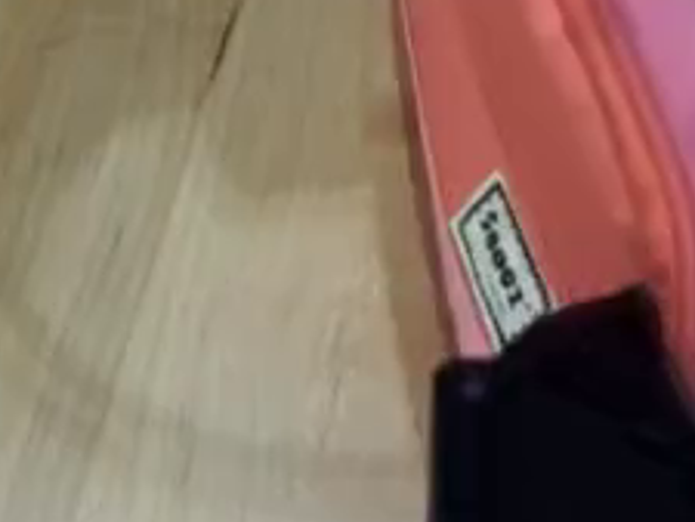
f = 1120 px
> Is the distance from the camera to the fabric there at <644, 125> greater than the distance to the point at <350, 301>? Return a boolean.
False
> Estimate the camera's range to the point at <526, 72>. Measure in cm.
From the viewpoint of this photo, the point at <526, 72> is 21.7 cm away.
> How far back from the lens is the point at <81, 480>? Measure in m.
The z-distance from the camera to the point at <81, 480> is 0.258 m.
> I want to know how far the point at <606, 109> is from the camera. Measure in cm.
The point at <606, 109> is at a depth of 20.2 cm.
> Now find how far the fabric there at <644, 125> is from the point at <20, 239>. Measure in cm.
The fabric there at <644, 125> lies at a distance from the point at <20, 239> of about 16.6 cm.
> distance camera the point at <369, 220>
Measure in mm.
Seen from the camera, the point at <369, 220> lies at a depth of 294 mm.
